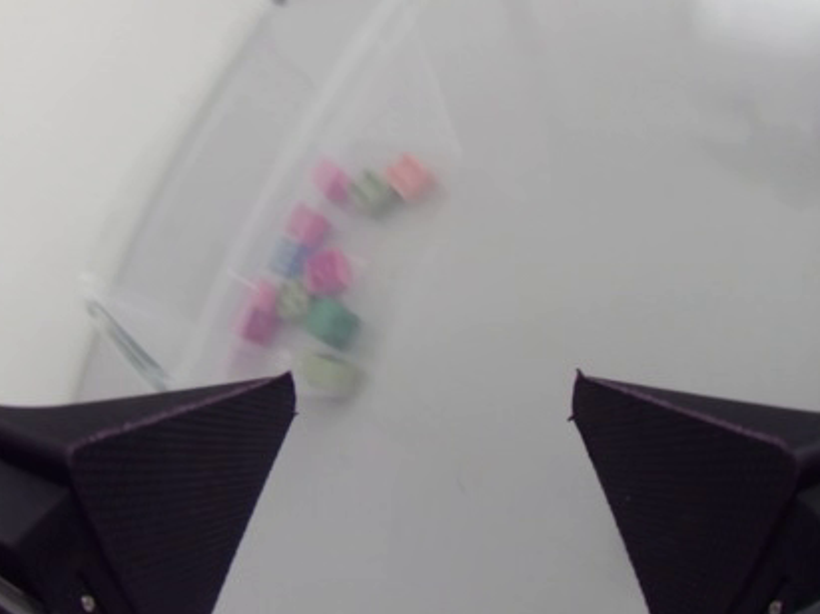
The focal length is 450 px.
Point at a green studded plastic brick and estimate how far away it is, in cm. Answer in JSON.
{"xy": [334, 321], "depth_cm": 33.8}
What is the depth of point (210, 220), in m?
0.495
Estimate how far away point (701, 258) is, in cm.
27.7
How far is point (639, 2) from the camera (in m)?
0.382
